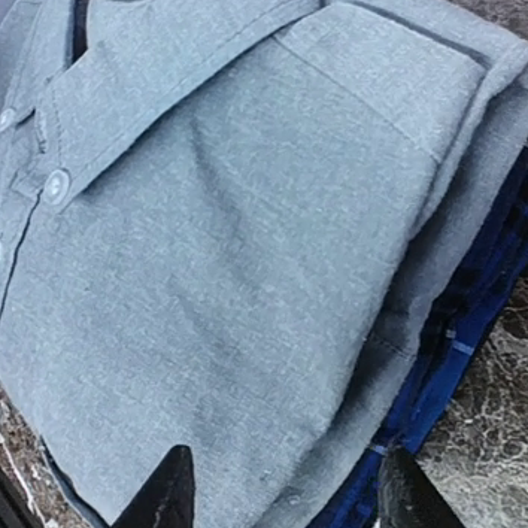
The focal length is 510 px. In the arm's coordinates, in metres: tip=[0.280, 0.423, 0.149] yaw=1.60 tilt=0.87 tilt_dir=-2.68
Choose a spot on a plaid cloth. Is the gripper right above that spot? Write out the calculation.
Plaid cloth: at (466, 312)
Going straight down, the gripper lands at: (364, 438)
Offset right in the image ≈ 0.026 m
Offset up in the image ≈ 0.038 m
Image right, in the arm's axes = (cos(yaw), sin(yaw)) = (cos(1.60), sin(1.60)) = (-0.029, 1.000)
Image up, in the arm's axes = (-sin(yaw), cos(yaw)) = (-1.000, -0.029)
Move = offset right × image right + offset up × image up = 0.026 × (-0.029, 1.000) + 0.038 × (-1.000, -0.029) = (-0.039, 0.025) m
New position = tip + move = (0.280, 0.423) + (-0.039, 0.025) = (0.241, 0.448) m
Distance to move = √((-0.039)² + 0.025²) = 0.046 m
Lined up (within 0.02 m)? 0.046 ≥ 0.02, so no
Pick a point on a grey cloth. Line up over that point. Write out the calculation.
Grey cloth: at (203, 225)
Going straight down, the gripper lands at: (364, 438)
Offset right in the image ≈ -0.037 m
Offset up in the image ≈ 0.061 m
Image right, in the arm's axes = (cos(yaw), sin(yaw)) = (cos(1.60), sin(1.60)) = (-0.029, 1.000)
Image up, in the arm's axes = (-sin(yaw), cos(yaw)) = (-1.000, -0.029)
Move = offset right × image right + offset up × image up = -0.037 × (-0.029, 1.000) + 0.061 × (-1.000, -0.029) = (-0.060, -0.039) m
New position = tip + move = (0.280, 0.423) + (-0.060, -0.039) = (0.220, 0.384) m
Distance to move = √((-0.060)² + (-0.039)²) = 0.072 m
Lined up already (within 0.02 m)? 0.072 ≥ 0.02, so no
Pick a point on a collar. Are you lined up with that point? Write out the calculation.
Collar: at (190, 27)
Going straight down, the gripper lands at: (364, 438)
Offset right in the image ≈ -0.033 m
Offset up in the image ≈ 0.117 m
Image right, in the arm's axes = (cos(yaw), sin(yaw)) = (cos(1.60), sin(1.60)) = (-0.029, 1.000)
Image up, in the arm's axes = (-sin(yaw), cos(yaw)) = (-1.000, -0.029)
Move = offset right × image right + offset up × image up = -0.033 × (-0.029, 1.000) + 0.117 × (-1.000, -0.029) = (-0.116, -0.036) m
New position = tip + move = (0.280, 0.423) + (-0.116, -0.036) = (0.164, 0.387) m
Distance to move = √((-0.116)² + (-0.036)²) = 0.121 m
Lined up (within 0.02 m)? 0.121 ≥ 0.02, so no
